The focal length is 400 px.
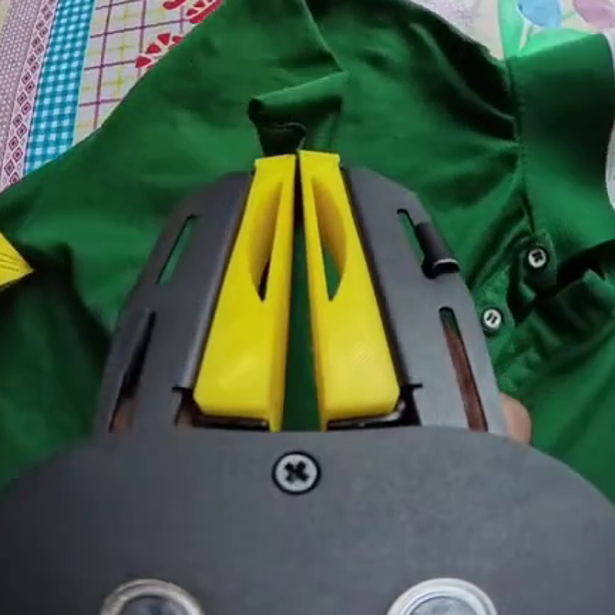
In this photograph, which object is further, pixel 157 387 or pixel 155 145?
pixel 155 145

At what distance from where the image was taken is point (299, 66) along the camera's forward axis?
20.8cm

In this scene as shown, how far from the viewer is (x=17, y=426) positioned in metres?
0.20

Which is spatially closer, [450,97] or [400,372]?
[400,372]

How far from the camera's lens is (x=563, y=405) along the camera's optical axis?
0.20 metres

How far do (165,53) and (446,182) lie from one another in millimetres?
205

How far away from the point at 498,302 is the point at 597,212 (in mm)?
88

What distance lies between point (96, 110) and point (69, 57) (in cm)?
6.1

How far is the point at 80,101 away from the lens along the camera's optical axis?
0.22 metres

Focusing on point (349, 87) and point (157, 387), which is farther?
point (349, 87)

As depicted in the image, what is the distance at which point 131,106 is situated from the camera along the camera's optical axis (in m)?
0.20

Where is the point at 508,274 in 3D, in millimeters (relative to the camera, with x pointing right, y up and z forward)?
(107, 12, 200)

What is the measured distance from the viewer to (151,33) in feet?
0.73

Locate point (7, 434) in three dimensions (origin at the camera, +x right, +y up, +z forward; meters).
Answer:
(-0.169, -0.088, 0.198)

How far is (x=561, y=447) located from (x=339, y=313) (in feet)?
0.66

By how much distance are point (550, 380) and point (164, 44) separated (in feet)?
1.06

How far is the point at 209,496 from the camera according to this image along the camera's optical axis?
0.05 meters

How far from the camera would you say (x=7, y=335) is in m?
0.20

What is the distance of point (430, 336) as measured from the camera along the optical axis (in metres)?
0.07

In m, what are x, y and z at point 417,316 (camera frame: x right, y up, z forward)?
(0.021, -0.002, 0.077)

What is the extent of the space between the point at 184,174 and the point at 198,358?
0.512ft
